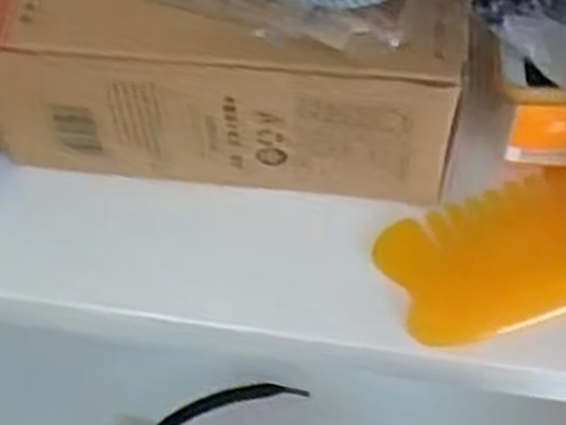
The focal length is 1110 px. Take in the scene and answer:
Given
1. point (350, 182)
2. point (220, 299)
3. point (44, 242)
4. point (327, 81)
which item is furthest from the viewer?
point (220, 299)

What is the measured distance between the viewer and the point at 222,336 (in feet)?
1.826

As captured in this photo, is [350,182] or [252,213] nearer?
[350,182]

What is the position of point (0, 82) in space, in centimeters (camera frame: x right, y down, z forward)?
(-9.5, -4.4, 37.1)

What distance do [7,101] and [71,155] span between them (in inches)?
1.44

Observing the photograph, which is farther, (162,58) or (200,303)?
(200,303)

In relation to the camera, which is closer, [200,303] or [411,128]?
[411,128]

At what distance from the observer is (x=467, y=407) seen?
1.862 ft

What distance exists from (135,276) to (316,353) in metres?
0.100

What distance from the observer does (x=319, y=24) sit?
351 mm

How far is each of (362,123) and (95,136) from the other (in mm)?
96

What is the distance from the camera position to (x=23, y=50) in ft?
1.189

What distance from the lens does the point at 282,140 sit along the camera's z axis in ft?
1.287

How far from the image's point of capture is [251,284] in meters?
0.551

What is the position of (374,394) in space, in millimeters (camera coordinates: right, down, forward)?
(46, 91, 560)

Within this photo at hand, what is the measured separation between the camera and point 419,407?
0.564 meters

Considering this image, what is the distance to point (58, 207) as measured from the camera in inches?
19.63

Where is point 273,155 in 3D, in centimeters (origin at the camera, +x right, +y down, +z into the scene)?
(-0.3, -2.1, 39.9)

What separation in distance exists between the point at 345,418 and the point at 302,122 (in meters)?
0.225

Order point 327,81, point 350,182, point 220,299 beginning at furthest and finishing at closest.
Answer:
1. point 220,299
2. point 350,182
3. point 327,81

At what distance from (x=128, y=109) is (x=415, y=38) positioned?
10.1cm

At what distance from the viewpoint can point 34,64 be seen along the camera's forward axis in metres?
0.366
